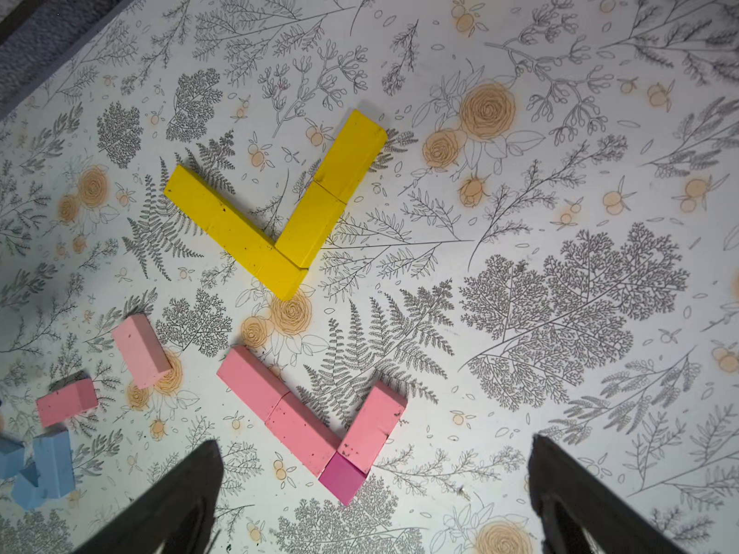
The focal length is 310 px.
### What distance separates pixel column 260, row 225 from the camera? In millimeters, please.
It's roughly 282 mm from the lens.

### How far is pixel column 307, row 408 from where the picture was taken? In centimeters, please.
27 cm.

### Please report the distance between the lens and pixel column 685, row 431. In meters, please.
Somewhere near 0.20 m.

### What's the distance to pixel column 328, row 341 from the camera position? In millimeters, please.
I'd estimate 266 mm.

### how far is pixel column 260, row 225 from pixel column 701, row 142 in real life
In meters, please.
roughly 0.33 m

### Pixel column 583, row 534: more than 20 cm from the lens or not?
No

